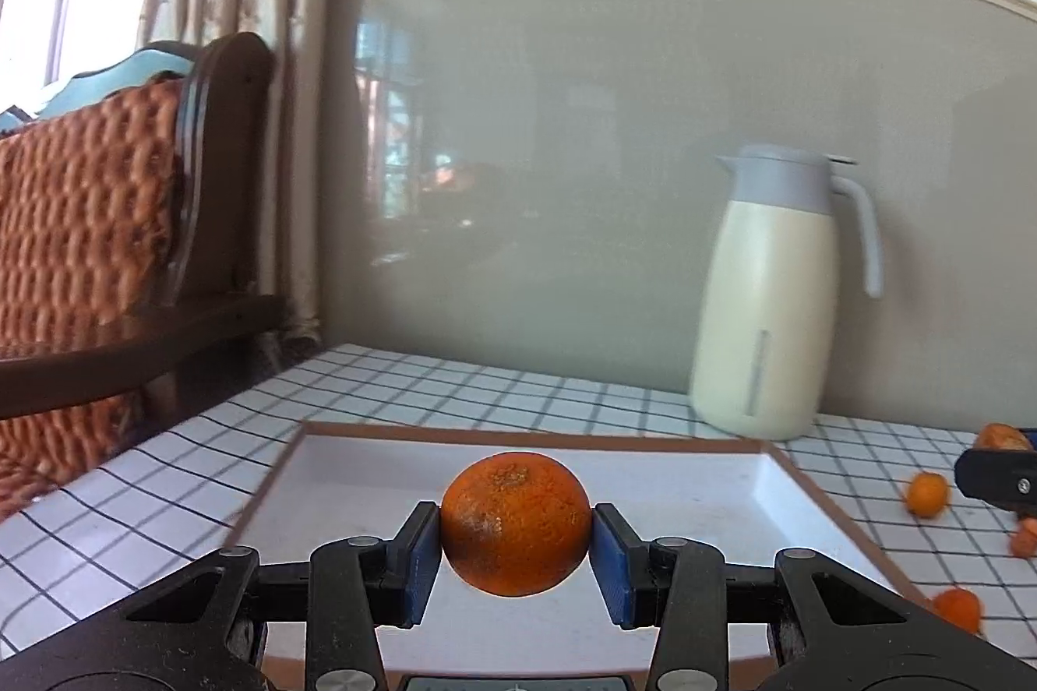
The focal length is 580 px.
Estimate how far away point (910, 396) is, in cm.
58.9
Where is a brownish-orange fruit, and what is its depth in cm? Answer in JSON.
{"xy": [515, 514], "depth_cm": 12.8}
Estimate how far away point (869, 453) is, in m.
0.492
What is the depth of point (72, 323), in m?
0.577
